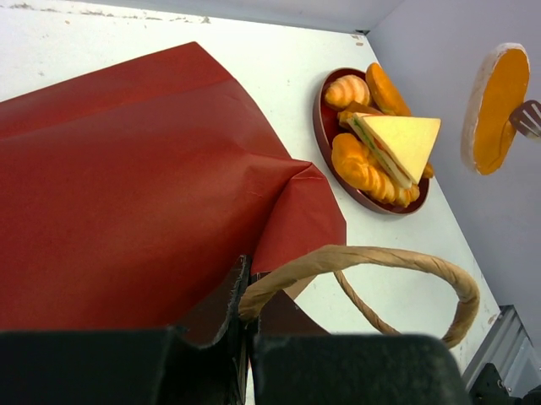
In this image, the depth of the point at (95, 38) is roughly 38.1 cm.
Judging by eye, the point at (405, 284) is 55.9 cm from the camera.
The distance from the camera to the point at (523, 370) is 68.0 cm.
The segment joining the point at (370, 193) and the point at (242, 81) has a length of 26.6 cm.
The z-distance from the camera to the point at (242, 81) is 49.3 cm.
